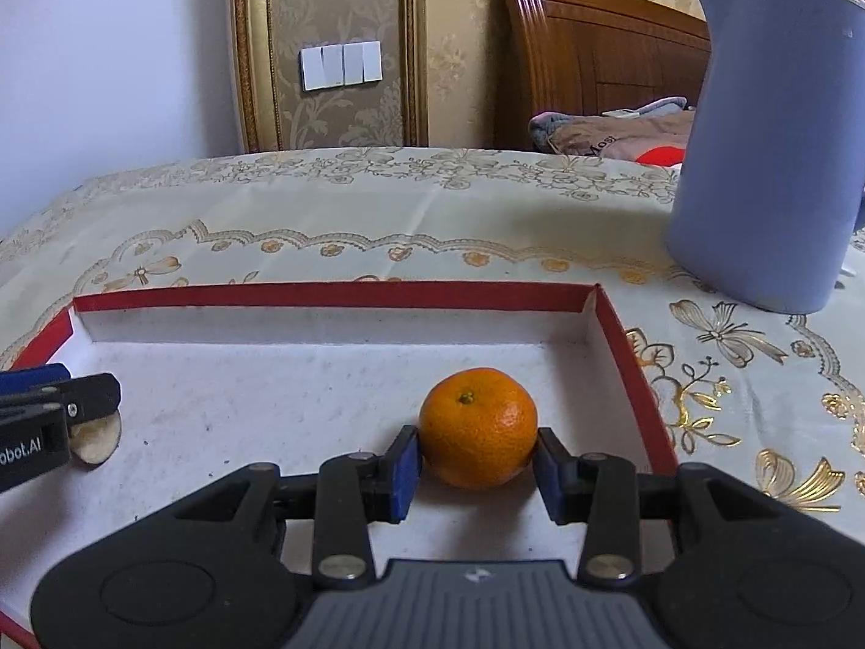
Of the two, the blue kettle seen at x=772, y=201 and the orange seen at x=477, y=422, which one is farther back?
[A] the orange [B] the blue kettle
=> [B]
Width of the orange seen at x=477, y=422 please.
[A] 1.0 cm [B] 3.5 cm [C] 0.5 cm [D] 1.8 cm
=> [B]
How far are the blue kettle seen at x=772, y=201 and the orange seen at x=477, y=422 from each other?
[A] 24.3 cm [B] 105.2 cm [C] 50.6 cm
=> [A]
